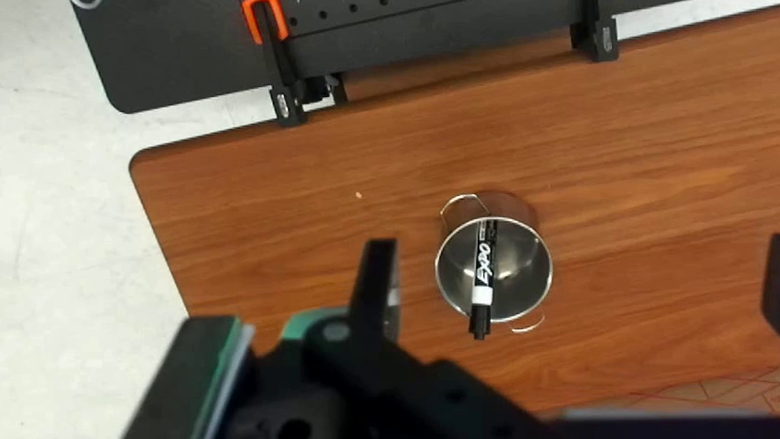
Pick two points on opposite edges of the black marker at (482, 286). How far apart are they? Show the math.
Actual size ≈ 9.9 cm
Edge pixels: (479, 339), (488, 219)
Apparent size = √((488 - 479)² + (339 - 219)²) = 120 px
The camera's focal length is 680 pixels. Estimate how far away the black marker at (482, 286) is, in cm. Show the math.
Depth = focal length × actual size / apparent size = 680 × 9.9 / 120 = 56.1 cm
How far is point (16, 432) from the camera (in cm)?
165.2
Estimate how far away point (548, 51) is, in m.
0.591
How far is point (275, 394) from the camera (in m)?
0.110
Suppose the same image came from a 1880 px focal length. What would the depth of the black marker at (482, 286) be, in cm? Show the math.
Depth = focal length × actual size / apparent size = 1880 × 9.9 / 120 = 155.1 cm
